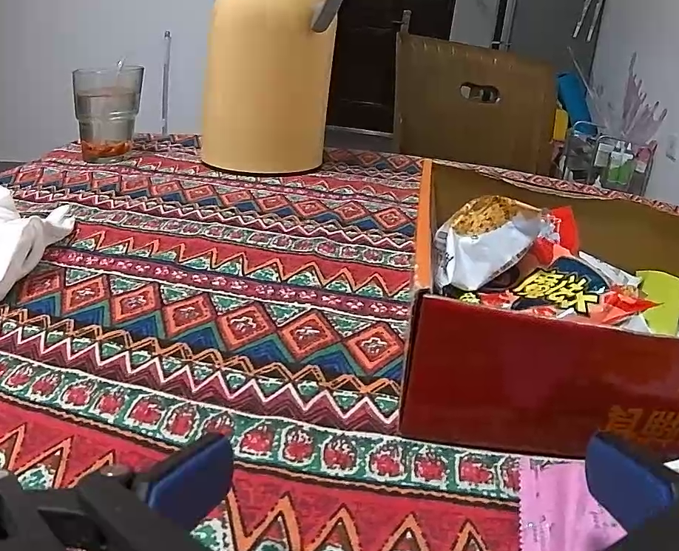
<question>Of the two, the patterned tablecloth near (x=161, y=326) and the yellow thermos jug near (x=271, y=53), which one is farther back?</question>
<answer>The yellow thermos jug.</answer>
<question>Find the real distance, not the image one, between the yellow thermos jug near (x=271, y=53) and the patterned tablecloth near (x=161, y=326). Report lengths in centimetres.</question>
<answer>34.2 cm.</answer>
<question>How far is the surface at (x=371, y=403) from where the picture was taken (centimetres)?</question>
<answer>25.1 cm.</answer>
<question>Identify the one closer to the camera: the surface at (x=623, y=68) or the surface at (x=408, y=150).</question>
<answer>The surface at (x=408, y=150).</answer>
